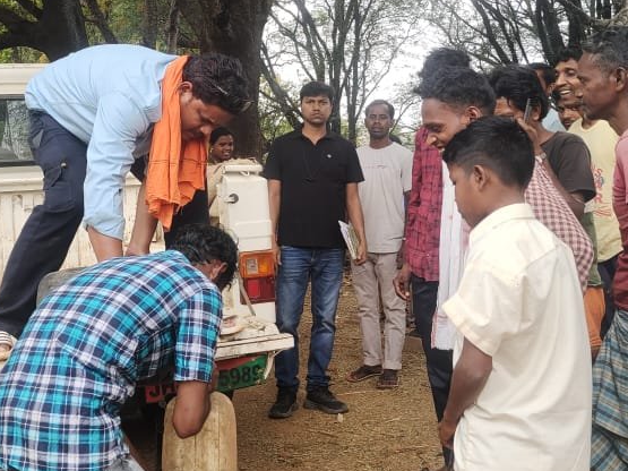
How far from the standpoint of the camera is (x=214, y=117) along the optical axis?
11.0ft

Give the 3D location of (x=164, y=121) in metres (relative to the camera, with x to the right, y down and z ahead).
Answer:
(-0.56, -0.43, 3.38)

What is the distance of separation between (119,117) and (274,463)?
86.2 inches

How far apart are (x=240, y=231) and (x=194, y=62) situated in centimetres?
131

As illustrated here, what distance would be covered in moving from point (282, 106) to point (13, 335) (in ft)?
32.1

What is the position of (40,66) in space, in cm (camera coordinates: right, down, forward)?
(-168, -104, 542)

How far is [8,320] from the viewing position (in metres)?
3.68

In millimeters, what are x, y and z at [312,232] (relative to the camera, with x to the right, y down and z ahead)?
(-12, -21, 5571)

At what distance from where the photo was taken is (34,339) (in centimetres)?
219

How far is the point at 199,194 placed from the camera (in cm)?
392

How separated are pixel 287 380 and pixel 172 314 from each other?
335 centimetres

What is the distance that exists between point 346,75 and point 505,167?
1306cm

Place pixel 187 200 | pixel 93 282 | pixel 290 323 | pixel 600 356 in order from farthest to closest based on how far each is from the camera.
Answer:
1. pixel 290 323
2. pixel 187 200
3. pixel 600 356
4. pixel 93 282

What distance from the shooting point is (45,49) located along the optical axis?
10134 mm

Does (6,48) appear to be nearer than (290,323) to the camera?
No

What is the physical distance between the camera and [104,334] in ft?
7.08

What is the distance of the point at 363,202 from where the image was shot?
20.0 feet

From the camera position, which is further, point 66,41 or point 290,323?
point 66,41

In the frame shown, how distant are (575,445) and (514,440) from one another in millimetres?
152

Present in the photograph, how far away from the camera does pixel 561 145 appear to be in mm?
3621

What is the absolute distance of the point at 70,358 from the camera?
2135 millimetres

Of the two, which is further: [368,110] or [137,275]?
[368,110]

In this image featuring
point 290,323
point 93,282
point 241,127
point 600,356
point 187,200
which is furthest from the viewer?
point 241,127
